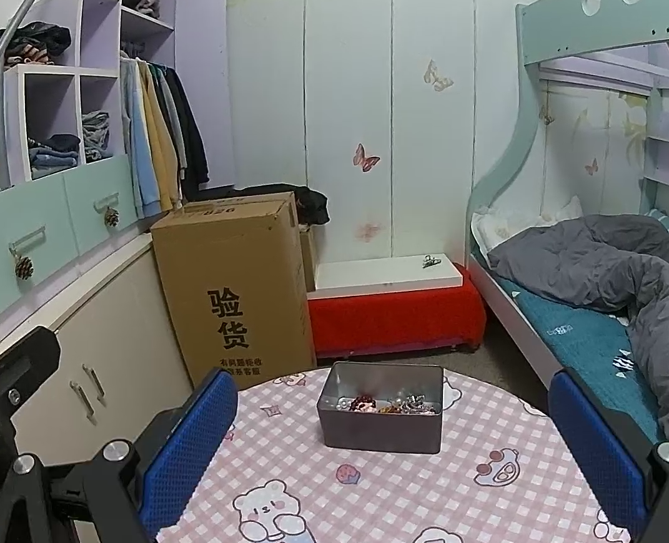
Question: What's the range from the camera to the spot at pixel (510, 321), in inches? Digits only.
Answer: 54.2

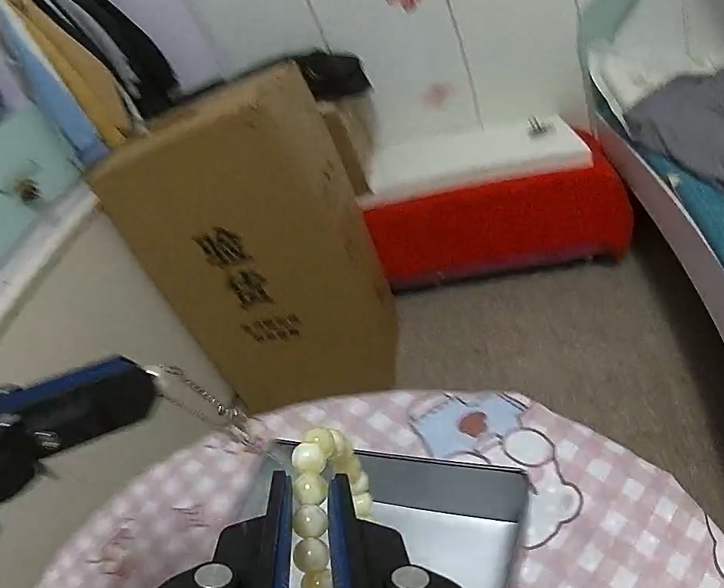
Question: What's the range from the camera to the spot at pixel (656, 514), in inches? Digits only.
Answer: 8.1

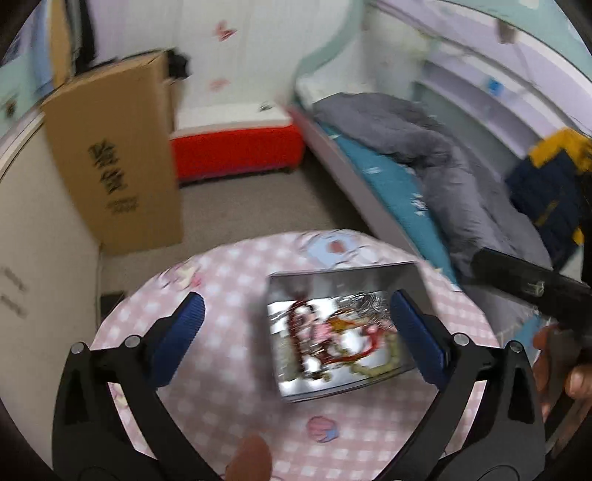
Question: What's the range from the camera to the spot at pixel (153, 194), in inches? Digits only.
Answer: 30.3

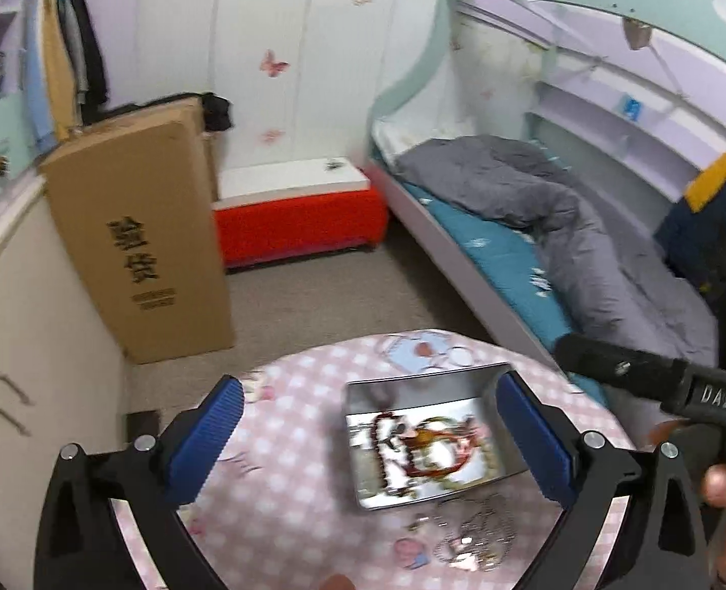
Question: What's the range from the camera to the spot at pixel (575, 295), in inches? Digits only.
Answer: 29.2

